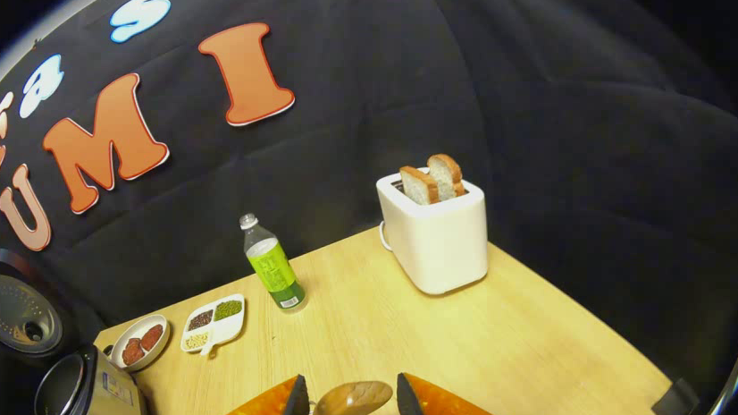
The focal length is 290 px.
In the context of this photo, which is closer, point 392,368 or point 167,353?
point 392,368

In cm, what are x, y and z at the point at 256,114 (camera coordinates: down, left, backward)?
(-25.7, 25.4, -60.8)

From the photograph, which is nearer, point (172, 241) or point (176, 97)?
point (176, 97)

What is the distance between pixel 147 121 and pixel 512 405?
902 mm

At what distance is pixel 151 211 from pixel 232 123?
0.33m

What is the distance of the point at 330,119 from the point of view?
66.3cm

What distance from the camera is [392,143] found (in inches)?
28.62

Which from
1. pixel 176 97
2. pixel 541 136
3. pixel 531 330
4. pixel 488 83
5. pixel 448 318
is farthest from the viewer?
pixel 488 83

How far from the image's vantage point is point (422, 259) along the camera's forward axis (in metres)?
0.40

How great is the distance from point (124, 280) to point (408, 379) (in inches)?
35.86

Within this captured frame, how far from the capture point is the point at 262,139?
0.63m

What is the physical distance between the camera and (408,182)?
1.500 feet

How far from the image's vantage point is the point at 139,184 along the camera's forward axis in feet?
1.82

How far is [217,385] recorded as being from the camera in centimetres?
33.9

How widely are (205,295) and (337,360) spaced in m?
0.50

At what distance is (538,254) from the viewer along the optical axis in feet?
2.42

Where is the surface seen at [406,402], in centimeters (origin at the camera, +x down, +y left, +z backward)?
(10.7, -2.2, -11.0)

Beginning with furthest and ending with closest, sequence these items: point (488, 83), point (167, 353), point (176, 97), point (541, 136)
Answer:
point (488, 83) > point (541, 136) > point (176, 97) > point (167, 353)

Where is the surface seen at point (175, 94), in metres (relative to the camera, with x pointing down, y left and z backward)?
(-0.334, 0.443, -0.521)

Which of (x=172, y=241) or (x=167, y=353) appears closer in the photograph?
(x=167, y=353)

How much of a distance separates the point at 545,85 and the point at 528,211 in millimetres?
405

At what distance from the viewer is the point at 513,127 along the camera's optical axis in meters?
0.68

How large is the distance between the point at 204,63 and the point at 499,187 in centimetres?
88.6
